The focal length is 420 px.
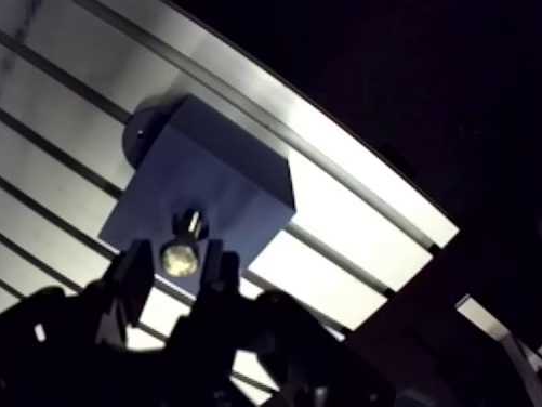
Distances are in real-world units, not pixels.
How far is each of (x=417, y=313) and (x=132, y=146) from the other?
1.559 m

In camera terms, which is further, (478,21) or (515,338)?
(515,338)

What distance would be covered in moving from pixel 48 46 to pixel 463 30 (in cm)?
116.0

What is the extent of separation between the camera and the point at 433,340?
1.649 m

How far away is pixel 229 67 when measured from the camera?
234 millimetres

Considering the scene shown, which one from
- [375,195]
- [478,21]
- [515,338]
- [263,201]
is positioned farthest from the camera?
[515,338]

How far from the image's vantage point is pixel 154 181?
19.0 centimetres

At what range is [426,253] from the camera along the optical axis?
0.295 metres

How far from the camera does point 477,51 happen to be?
3.522 feet

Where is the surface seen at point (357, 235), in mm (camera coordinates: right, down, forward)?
(61, 22, 287)

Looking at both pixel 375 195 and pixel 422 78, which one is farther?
pixel 422 78

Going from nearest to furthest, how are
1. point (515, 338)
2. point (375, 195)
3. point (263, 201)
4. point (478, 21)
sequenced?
point (263, 201)
point (375, 195)
point (478, 21)
point (515, 338)

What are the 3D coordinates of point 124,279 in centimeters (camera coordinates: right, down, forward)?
(-5.1, 2.6, 13.6)

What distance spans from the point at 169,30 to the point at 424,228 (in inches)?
8.53

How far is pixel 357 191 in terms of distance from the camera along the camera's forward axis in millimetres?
278

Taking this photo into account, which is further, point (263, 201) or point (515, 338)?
point (515, 338)

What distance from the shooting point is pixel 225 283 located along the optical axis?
134 mm

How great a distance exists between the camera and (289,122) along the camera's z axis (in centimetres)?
24.9

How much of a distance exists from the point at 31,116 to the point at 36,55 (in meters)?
0.042

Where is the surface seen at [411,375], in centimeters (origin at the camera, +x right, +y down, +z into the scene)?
(67.0, 80.1, 175.4)

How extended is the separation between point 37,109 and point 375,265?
26.4cm

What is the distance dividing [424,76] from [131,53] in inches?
42.33

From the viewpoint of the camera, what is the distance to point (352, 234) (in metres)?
0.286
